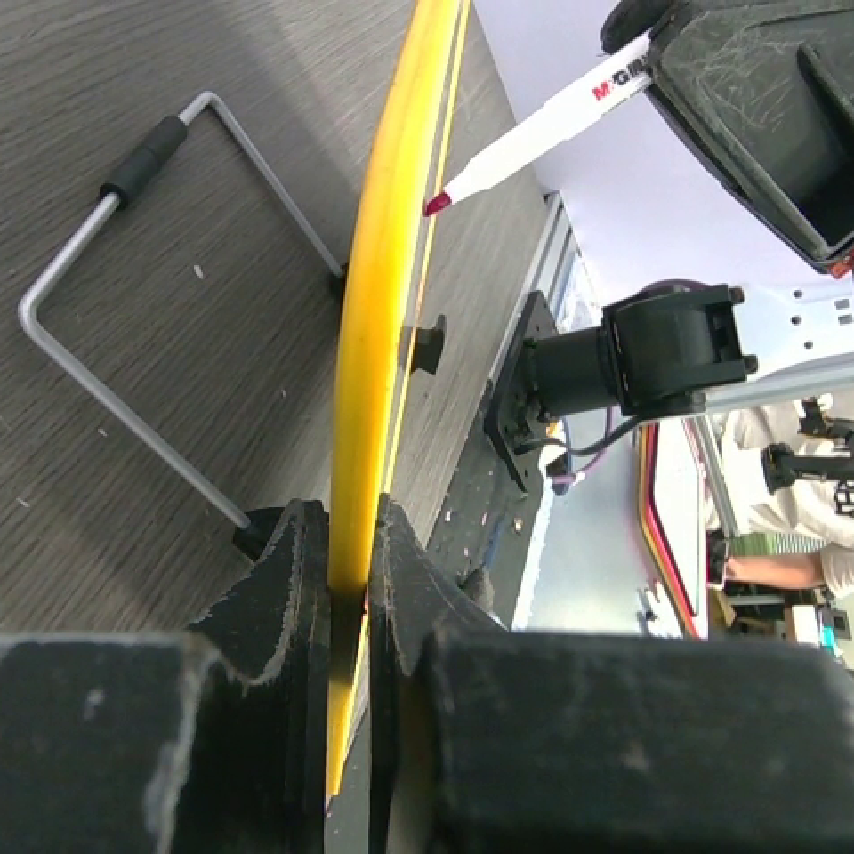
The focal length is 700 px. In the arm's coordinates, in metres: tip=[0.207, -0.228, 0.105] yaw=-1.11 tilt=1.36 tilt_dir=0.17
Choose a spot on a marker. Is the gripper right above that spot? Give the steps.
Marker: pixel (620, 75)
Spot straight below the gripper: (72, 560)
Error right in the picture ≈ 0.016 m
Error up in the picture ≈ 0.095 m
Picture right, in the arm's axes = (cos(yaw), sin(yaw)) = (cos(-1.11), sin(-1.11)) = (0.445, -0.896)
Picture up, in the arm's axes = (-sin(yaw), cos(yaw)) = (0.896, 0.445)
Move = error right × picture right + error up × picture up = 0.016 × (0.445, -0.896) + 0.095 × (0.896, 0.445) = (0.092, 0.028) m
New position = tip + move = (0.207, -0.228) + (0.092, 0.028) = (0.299, -0.200) m
Distance to move = √(0.092² + 0.028²) = 0.096 m
Lined up (within 0.02 m)? 0.096 ≥ 0.02, so no
